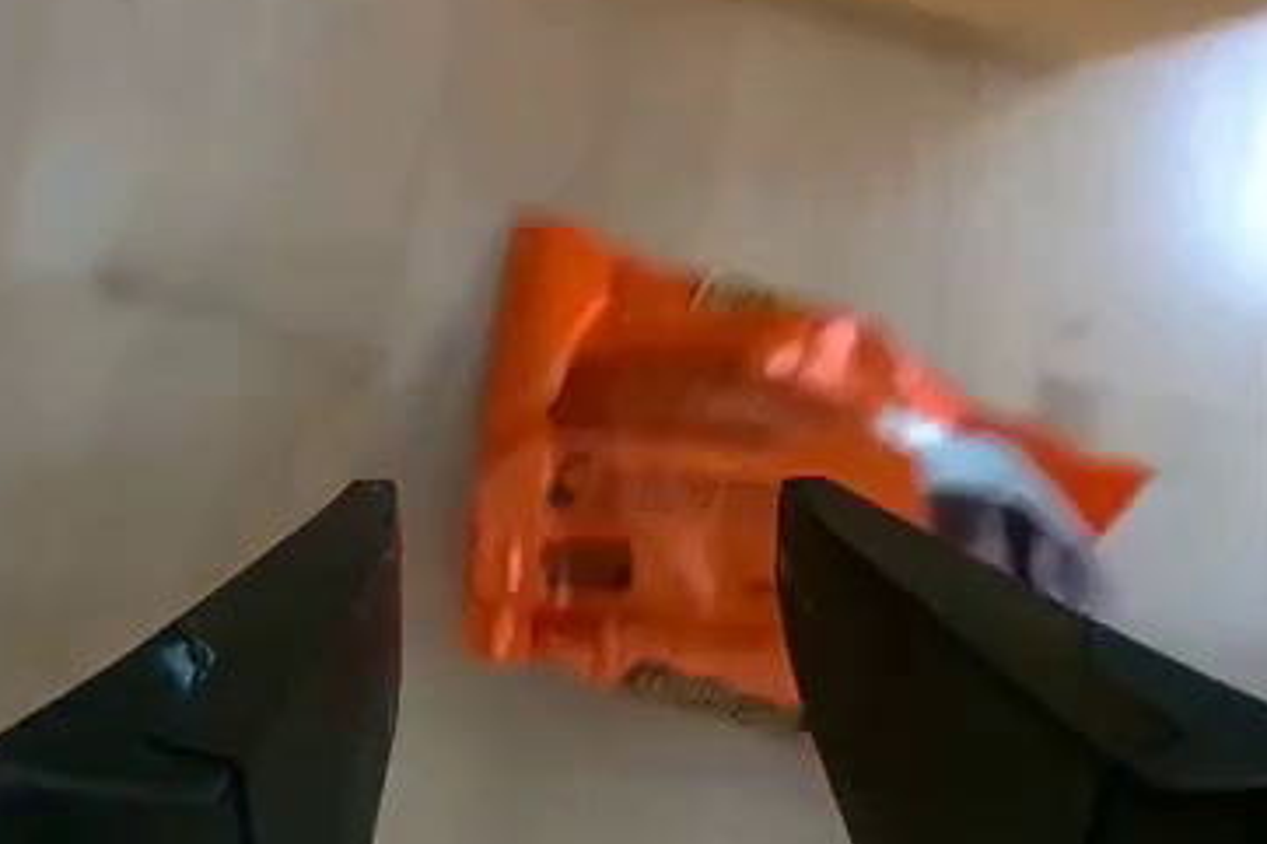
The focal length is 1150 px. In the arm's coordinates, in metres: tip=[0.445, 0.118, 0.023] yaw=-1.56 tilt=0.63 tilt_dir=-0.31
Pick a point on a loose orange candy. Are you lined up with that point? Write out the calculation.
Loose orange candy: pixel (677, 481)
Spot straight below the gripper: (595, 548)
Offset right in the image ≈ 0.009 m
Offset up in the image ≈ 0.007 m
Image right, in the arm's axes = (cos(yaw), sin(yaw)) = (cos(-1.56), sin(-1.56)) = (0.011, -1.000)
Image up, in the arm's axes = (-sin(yaw), cos(yaw)) = (1.000, 0.011)
Move = offset right × image right + offset up × image up = 0.009 × (0.011, -1.000) + 0.007 × (1.000, 0.011) = (0.007, -0.009) m
New position = tip + move = (0.445, 0.118) + (0.007, -0.009) = (0.452, 0.109) m
Distance to move = √(0.007² + (-0.009)²) = 0.011 m
Lined up (within 0.02 m)? 0.011 < 0.02, so yes
